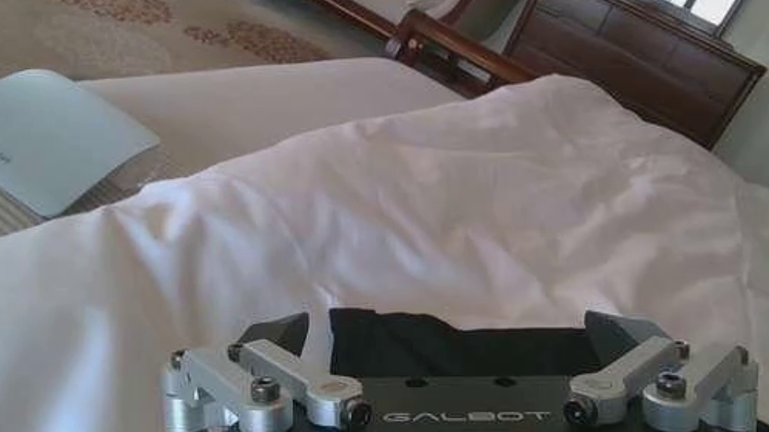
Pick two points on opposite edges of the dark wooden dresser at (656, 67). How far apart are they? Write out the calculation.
True size ≈ 109.0 cm
Edges: (526, 9), (741, 106)
Apparent size = √((741 - 526)² + (106 - 9)²) = 236 px
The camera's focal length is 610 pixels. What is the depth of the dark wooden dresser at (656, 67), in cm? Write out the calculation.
Distance = focal length × true size / apparent size = 610 × 109.0 / 236 = 281.7 cm
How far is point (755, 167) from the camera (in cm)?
314.6
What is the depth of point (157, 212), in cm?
35.8
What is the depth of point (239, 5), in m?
3.062
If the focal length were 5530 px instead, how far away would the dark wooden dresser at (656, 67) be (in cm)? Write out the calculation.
Distance = focal length × true size / apparent size = 5530 × 109.0 / 236 = 2554.1 cm
